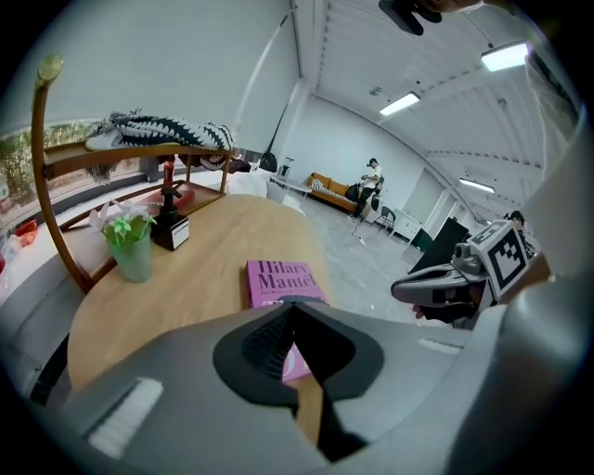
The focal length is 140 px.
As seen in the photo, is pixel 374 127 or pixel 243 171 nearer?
pixel 243 171

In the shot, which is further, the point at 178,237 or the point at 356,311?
the point at 356,311

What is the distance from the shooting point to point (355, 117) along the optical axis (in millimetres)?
3048

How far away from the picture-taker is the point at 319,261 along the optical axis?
0.46m

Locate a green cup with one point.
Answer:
(135,250)

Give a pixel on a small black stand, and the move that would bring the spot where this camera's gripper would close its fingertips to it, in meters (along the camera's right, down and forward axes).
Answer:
(171,230), offset (-0.268, -0.062, 0.134)

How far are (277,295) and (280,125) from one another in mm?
3348

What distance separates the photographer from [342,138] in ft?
11.04

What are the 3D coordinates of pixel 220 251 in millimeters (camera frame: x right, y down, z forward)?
(-188, 45, 336)

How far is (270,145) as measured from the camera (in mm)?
2737

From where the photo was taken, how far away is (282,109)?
221.7cm

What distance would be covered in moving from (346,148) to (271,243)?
166.47 inches

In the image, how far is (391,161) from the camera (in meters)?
3.50

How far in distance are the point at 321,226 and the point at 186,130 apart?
2077mm

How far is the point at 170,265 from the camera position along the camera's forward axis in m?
0.24

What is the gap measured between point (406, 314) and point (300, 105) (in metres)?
4.05

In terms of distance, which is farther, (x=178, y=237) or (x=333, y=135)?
(x=333, y=135)

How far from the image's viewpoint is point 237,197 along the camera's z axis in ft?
2.31

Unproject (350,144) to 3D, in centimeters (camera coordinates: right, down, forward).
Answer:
(162.7, -257.2, 341.8)
